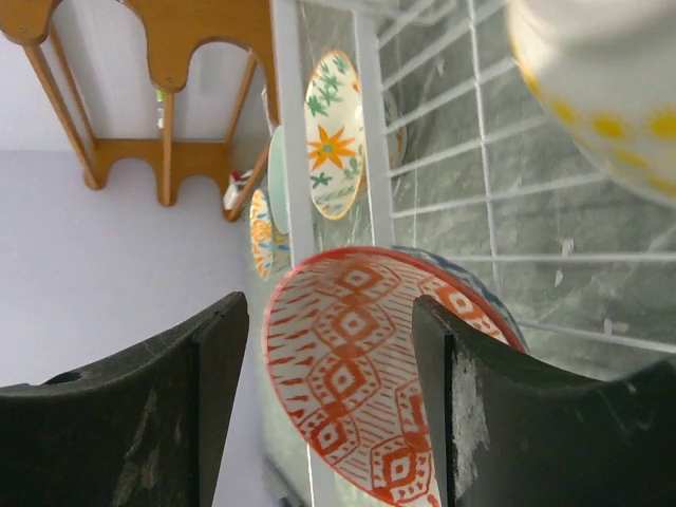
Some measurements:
Let me know the depth of point (318, 125).
A) 17.5 centimeters
B) 25.1 centimeters
C) 12.1 centimeters
D) 36.1 centimeters
D)
Let me know the depth of point (52, 250).
A) 21.3 centimeters
B) 42.2 centimeters
C) 83.7 centimeters
D) 10.7 centimeters
C)
Let me know the depth of point (587, 177).
A) 11.4 centimeters
B) 18.6 centimeters
C) 7.0 centimeters
B)
Let me know the depth of point (367, 299).
A) 6.1 centimeters
B) 10.9 centimeters
C) 35.0 centimeters
D) 19.5 centimeters
D)
Let me know the depth of point (523, 380).
A) 2.0 centimeters
B) 3.7 centimeters
C) 7.2 centimeters
D) 1.0 centimeters
C)
Let me know the depth of point (393, 143).
A) 29.8 centimeters
B) 57.6 centimeters
A)
the depth at point (395, 276)?
A) 10.0 centimeters
B) 32.7 centimeters
C) 59.1 centimeters
D) 18.1 centimeters
D)
I need the actual distance from point (523, 380) to point (393, 143), not the on-screen one.
A) 24.8 centimeters
B) 17.2 centimeters
A)
